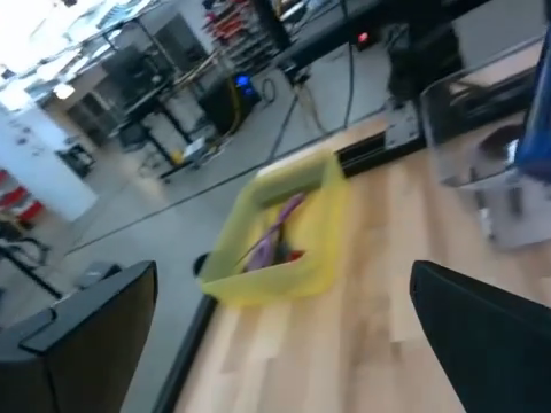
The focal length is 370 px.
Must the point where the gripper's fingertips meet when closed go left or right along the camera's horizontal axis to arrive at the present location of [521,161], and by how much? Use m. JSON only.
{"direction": "right", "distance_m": 0.112}

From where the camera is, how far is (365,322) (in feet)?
1.300

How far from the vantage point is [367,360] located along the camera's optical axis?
36.3 centimetres

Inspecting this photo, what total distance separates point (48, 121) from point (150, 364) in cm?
412.0

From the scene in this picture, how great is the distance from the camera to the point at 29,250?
3.096 meters

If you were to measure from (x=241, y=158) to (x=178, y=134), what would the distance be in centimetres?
154.5

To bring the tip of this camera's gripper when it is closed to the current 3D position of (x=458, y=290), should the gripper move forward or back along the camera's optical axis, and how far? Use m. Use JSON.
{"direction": "back", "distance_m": 0.021}

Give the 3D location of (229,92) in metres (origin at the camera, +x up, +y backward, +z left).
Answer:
(1.479, -4.798, 0.610)

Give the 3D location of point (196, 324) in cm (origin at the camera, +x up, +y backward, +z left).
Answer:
(-17.3, -53.8, 11.6)

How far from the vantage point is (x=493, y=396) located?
0.079m

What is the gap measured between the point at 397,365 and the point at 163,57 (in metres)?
5.420

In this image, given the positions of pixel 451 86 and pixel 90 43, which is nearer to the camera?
pixel 451 86

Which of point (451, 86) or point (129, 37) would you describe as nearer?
point (451, 86)

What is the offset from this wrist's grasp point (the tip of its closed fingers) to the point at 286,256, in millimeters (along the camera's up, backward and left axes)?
(-55, -451, -12)

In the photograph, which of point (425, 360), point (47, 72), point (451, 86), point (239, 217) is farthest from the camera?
point (47, 72)

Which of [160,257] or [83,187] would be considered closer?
[160,257]

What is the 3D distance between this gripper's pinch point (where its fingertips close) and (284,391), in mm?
326

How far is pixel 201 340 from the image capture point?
52.5 cm

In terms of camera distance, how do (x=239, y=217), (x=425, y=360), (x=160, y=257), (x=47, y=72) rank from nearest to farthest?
(x=425, y=360)
(x=239, y=217)
(x=160, y=257)
(x=47, y=72)

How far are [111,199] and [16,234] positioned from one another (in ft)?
8.567

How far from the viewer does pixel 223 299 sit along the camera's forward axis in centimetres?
52.4

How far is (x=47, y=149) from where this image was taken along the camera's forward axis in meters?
4.632

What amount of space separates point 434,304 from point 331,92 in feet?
11.352

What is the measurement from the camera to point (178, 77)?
16.425 ft

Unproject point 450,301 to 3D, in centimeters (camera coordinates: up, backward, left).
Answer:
(-2.3, -9.1, -4.2)

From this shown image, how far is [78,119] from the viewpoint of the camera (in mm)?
4982

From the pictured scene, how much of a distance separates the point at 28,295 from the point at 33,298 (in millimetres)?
68
